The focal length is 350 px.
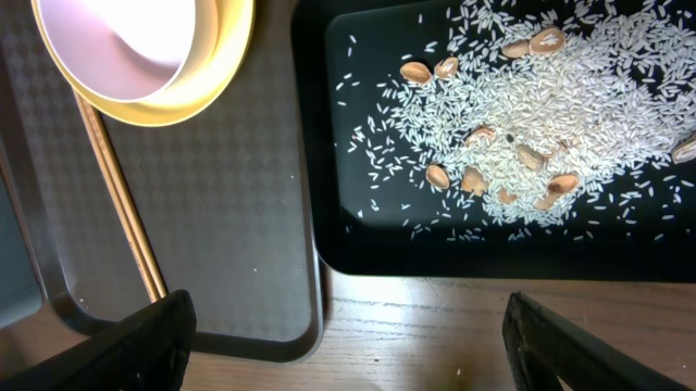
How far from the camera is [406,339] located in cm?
29.7

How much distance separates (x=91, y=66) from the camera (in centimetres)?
24.9

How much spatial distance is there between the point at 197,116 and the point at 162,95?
1.14 inches

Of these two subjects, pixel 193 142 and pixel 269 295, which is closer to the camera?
pixel 193 142

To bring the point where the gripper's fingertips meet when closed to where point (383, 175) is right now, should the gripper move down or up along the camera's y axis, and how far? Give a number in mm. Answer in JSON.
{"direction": "up", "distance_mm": 48}

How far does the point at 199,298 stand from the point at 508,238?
0.898 feet

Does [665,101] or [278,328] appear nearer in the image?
[665,101]

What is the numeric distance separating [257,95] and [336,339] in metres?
0.218

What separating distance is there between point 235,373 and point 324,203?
0.706ft

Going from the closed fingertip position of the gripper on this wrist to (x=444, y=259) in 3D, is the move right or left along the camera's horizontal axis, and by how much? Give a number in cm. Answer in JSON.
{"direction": "right", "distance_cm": 7.1}

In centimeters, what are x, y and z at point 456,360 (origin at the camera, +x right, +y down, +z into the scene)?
(9.3, 13.8, 29.2)

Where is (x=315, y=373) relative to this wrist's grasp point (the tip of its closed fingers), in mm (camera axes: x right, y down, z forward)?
(-27, 133, 233)

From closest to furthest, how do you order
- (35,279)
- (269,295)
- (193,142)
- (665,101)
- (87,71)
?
(665,101) < (87,71) < (193,142) < (269,295) < (35,279)

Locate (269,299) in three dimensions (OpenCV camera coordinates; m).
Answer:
(-0.067, 0.094, 0.313)

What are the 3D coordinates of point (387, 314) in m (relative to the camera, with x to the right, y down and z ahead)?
(0.036, 0.101, 0.294)

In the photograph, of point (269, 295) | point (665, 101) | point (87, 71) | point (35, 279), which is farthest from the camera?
point (35, 279)

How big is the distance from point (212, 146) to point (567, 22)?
0.858 ft

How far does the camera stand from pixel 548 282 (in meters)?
0.258

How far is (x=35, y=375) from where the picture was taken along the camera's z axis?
0.061 m

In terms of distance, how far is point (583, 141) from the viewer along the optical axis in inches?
8.75

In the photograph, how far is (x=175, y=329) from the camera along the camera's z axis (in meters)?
0.096

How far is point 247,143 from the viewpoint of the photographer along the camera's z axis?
0.917ft

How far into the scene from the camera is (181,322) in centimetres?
9.8

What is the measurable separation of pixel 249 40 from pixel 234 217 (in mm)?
141

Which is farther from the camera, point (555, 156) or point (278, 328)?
point (278, 328)

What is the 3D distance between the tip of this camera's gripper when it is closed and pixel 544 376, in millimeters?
50

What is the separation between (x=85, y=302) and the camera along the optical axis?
367mm
